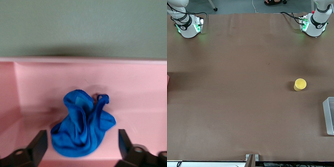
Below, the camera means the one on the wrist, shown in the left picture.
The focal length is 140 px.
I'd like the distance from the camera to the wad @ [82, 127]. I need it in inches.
Approximately 8.1 inches.
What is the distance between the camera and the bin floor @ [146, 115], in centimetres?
I'd say 25.2 centimetres.
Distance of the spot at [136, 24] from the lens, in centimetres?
The spot at [136, 24] sits about 20.5 centimetres away.
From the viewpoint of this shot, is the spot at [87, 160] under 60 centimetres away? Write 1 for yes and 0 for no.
1
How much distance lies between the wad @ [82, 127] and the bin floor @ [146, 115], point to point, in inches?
Roughly 5.2 inches in a straight line.
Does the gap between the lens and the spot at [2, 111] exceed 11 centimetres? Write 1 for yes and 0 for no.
1
